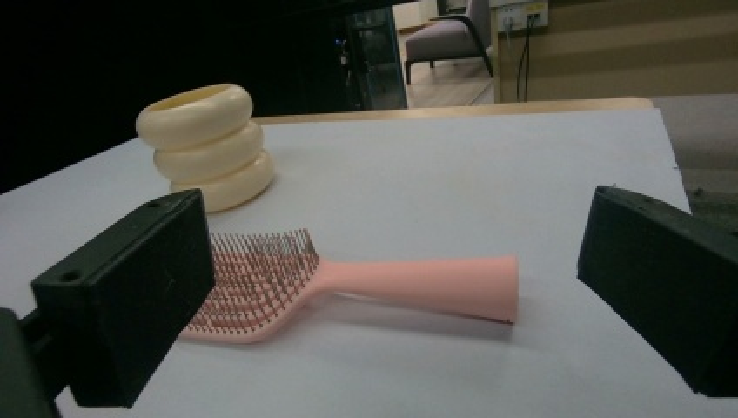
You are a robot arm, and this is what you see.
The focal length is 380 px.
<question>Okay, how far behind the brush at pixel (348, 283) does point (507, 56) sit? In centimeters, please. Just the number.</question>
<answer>123.4</answer>
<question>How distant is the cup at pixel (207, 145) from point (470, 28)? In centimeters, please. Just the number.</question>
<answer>335.3</answer>
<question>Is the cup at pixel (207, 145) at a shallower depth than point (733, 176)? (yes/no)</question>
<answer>Yes</answer>
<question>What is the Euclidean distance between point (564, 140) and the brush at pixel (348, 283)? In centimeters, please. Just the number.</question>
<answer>23.8</answer>
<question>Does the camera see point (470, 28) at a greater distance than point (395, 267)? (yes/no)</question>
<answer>Yes</answer>
